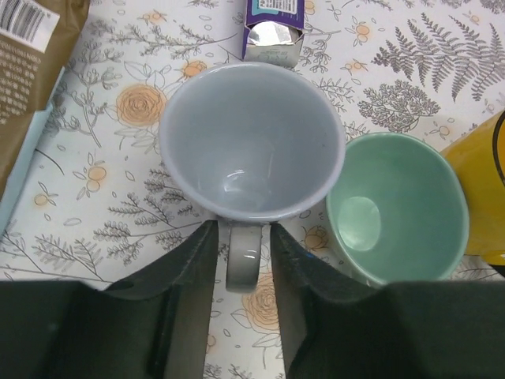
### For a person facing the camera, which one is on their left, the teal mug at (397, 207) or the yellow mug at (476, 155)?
the yellow mug

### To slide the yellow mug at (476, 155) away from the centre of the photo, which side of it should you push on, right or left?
left

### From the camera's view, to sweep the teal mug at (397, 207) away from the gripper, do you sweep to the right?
yes

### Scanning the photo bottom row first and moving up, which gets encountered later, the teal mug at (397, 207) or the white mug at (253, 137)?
the white mug

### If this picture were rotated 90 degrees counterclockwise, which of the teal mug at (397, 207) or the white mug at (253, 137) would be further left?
the white mug

